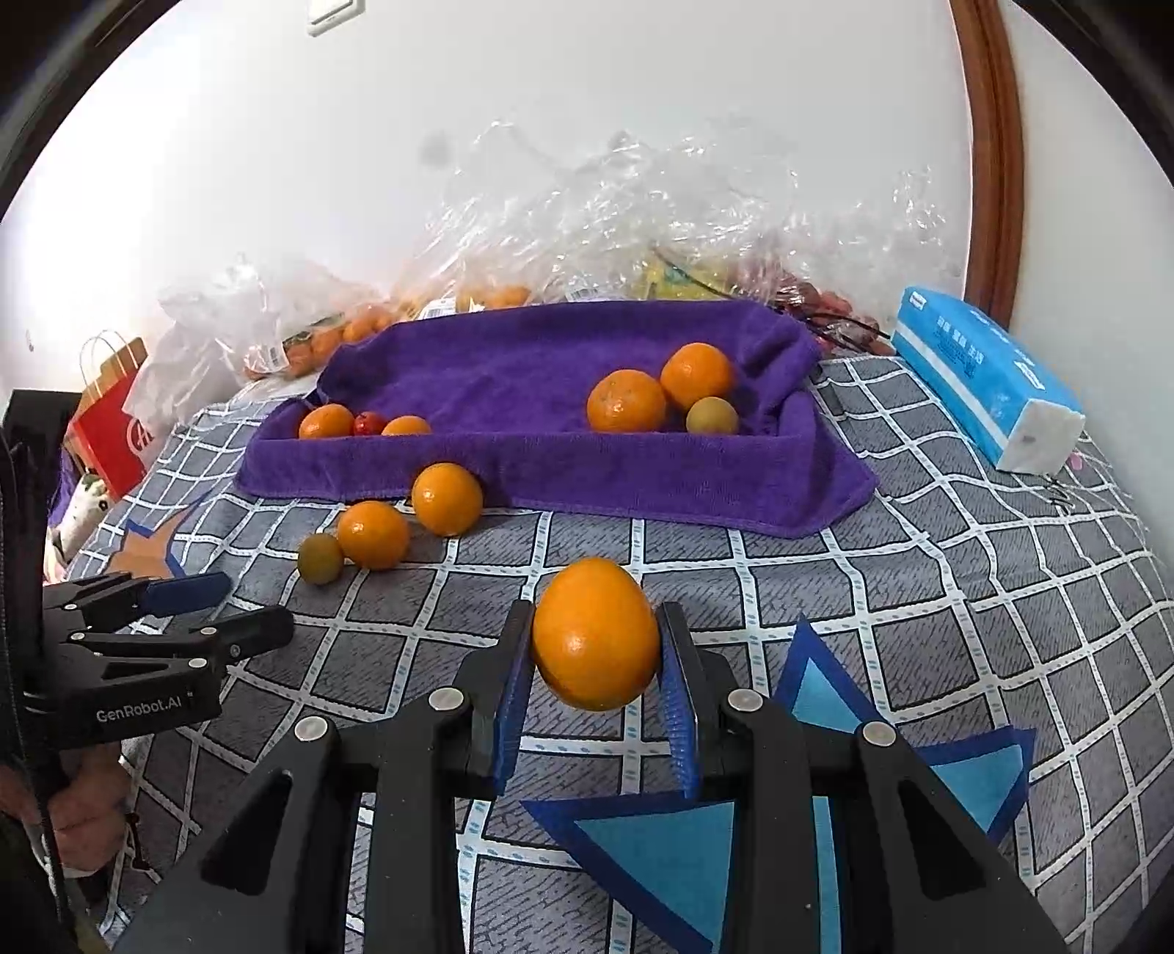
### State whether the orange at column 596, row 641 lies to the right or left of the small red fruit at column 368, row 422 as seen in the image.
Right.

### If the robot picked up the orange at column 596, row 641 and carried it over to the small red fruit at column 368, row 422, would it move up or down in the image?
Up.

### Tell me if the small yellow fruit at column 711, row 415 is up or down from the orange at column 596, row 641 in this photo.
Up.

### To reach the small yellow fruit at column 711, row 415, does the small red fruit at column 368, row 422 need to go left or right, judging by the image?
Right.

